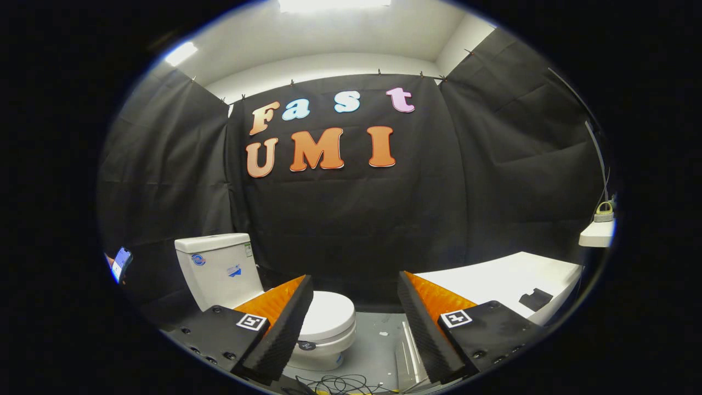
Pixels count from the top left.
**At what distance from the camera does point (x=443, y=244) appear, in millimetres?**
Roughly 1136 mm.

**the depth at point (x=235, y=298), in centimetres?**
Roughly 52.7 cm.

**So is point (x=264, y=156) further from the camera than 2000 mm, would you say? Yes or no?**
No.

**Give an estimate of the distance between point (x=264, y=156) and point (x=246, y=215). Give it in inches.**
Roughly 25.5 in.

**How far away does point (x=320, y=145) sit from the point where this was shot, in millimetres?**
Roughly 1277 mm.

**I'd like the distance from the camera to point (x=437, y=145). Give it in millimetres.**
Roughly 1133 mm.

